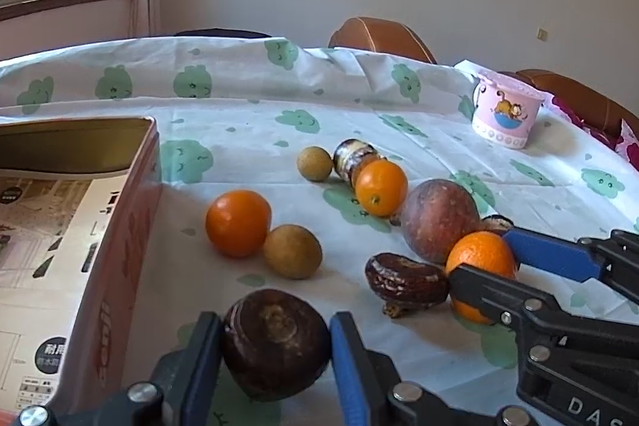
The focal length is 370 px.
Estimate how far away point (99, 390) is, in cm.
10.1
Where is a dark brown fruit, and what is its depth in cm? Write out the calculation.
Pixel: (277, 346)
Edge pixels: (246, 295), (302, 390)
Apparent size = sqrt((302 - 246)**2 + (390 - 295)**2) = 110 px
True size ~ 3.5 cm
Distance = focal length * true size / apparent size = 370 * 3.5 / 110 = 11.8 cm
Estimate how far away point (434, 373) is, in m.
0.142
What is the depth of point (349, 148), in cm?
25.8
